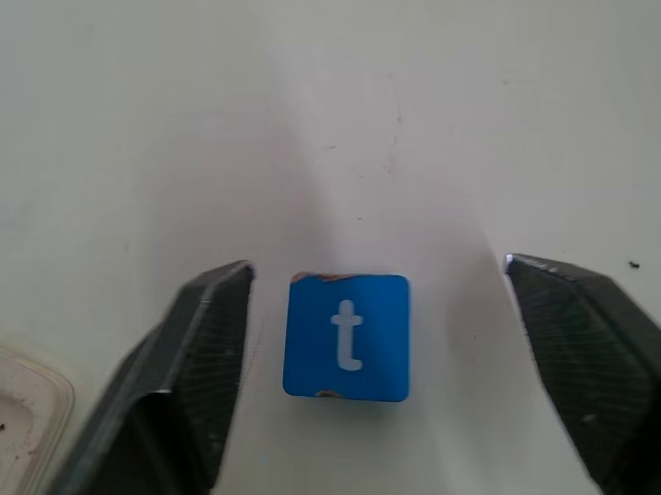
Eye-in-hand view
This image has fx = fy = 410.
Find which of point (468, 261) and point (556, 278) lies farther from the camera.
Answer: point (468, 261)
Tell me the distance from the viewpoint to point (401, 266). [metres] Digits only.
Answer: 0.114
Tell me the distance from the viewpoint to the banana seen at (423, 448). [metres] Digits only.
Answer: can't see any banana
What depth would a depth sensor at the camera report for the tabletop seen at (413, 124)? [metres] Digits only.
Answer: 0.127
